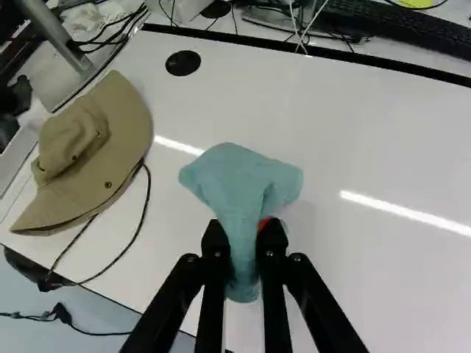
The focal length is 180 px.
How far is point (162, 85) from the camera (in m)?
0.411
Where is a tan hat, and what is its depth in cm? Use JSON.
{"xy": [89, 154], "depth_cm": 32.0}
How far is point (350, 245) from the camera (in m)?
0.275
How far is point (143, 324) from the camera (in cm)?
8.5
